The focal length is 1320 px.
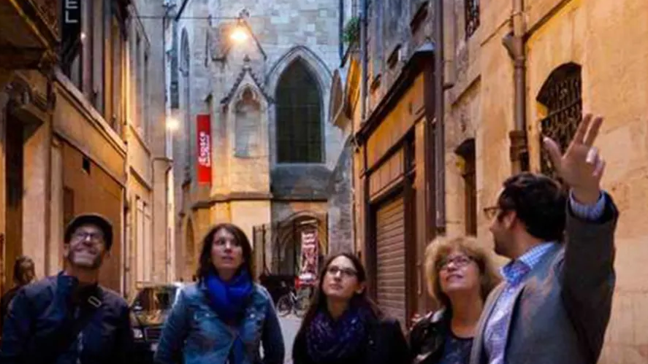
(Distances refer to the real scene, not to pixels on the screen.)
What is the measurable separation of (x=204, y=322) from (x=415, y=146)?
12047 millimetres

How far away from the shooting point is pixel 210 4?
171 ft

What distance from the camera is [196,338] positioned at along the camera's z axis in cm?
640

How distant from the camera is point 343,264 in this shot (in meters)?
6.49

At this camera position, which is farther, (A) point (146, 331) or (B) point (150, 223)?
(B) point (150, 223)

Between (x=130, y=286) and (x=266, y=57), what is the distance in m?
22.6

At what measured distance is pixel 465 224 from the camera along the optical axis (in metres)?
14.8

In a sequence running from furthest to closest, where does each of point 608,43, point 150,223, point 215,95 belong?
point 215,95, point 150,223, point 608,43

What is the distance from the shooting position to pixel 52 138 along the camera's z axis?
56.6ft

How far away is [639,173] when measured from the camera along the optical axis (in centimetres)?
744

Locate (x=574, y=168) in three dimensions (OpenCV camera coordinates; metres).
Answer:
(0.65, -0.04, 3.43)

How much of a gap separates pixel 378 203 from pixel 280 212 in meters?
25.7

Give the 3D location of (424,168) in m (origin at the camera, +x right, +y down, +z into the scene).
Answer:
(1.28, -0.18, 16.80)

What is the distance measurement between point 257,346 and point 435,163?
376 inches

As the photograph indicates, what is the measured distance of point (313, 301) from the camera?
6.62m

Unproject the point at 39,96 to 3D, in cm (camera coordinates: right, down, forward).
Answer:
(-344, -103, 1590)

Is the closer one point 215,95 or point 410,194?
point 410,194

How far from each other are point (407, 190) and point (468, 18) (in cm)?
547

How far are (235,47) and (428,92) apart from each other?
3411 cm

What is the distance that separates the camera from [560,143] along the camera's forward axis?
1004cm

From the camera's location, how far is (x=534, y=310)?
3757 mm

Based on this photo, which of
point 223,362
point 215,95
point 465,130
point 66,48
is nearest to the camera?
point 223,362

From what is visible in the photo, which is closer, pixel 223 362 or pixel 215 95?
pixel 223 362
